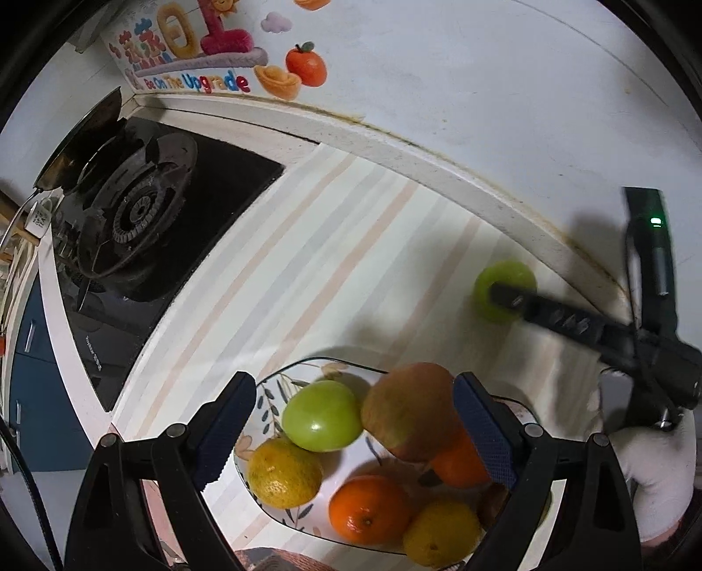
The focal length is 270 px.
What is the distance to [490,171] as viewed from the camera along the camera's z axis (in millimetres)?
218

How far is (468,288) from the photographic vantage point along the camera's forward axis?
244 millimetres

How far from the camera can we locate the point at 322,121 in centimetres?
27.6

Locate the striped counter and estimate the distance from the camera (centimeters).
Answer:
[307, 246], 26.7 centimeters

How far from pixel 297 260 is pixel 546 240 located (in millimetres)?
260

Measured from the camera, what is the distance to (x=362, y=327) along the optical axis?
23.9 centimetres

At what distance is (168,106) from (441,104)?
2.136 ft

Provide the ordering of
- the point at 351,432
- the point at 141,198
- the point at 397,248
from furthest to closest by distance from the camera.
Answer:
the point at 141,198
the point at 397,248
the point at 351,432

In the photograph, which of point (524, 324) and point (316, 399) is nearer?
point (316, 399)

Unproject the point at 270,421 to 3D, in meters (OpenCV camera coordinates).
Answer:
(-0.069, 0.104, 0.204)

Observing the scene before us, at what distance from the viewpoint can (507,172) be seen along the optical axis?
205mm

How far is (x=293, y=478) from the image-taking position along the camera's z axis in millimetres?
150

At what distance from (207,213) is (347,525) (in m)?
0.351

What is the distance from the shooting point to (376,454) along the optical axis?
7.80 inches

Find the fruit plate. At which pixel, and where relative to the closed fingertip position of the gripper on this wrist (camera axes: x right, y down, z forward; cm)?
(316, 505), offset (-3.2, 14.4, 5.1)

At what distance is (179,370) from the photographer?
0.234 metres

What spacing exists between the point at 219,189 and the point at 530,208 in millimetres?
365

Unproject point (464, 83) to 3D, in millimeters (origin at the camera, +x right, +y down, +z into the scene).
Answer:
(90, -174, 152)

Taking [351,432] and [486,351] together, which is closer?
[351,432]
